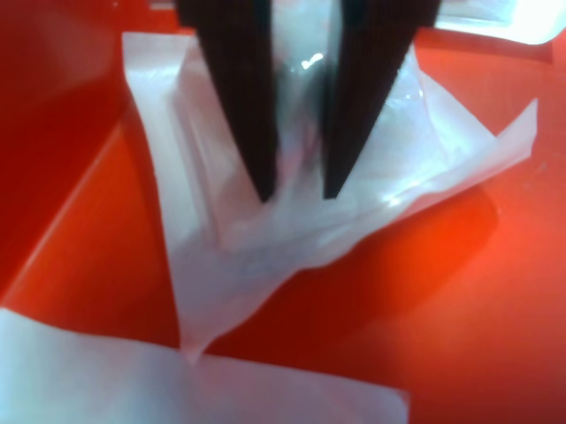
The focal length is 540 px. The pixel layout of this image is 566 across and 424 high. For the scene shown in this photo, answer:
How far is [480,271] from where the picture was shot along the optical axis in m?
0.10

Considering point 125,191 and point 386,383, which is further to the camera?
point 125,191

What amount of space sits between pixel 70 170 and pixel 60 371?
0.05 m

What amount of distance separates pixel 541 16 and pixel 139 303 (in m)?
0.13

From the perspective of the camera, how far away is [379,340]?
3.70 inches

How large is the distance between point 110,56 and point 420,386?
0.322 feet

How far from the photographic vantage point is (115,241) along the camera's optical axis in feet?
0.36

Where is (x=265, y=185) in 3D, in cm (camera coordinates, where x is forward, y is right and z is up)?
(11.1, -0.4, 0.4)

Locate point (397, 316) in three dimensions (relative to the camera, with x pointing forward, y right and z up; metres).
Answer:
(0.097, 0.020, -0.020)

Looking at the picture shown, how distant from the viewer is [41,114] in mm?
106

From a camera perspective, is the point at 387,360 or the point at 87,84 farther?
the point at 87,84

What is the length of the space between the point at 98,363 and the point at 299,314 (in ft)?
0.11

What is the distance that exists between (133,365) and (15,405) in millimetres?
18

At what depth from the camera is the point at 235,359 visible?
90mm

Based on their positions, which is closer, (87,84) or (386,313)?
(386,313)

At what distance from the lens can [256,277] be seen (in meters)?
0.10

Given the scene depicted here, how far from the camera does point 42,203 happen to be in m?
0.11

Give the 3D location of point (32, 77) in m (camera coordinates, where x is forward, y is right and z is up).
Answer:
(0.102, -0.047, 0.024)

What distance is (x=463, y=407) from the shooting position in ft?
0.28

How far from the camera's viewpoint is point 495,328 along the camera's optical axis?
0.10m

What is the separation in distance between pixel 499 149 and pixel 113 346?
0.298 feet
